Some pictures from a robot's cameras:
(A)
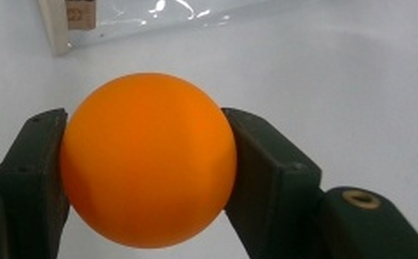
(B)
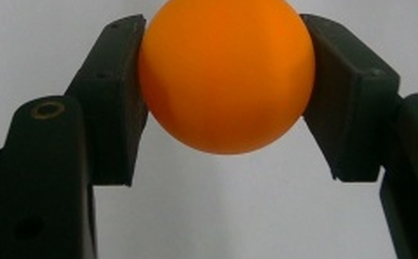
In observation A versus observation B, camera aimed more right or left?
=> right
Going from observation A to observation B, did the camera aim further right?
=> no
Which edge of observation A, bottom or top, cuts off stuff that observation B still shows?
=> bottom
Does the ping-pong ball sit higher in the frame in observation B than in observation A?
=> yes
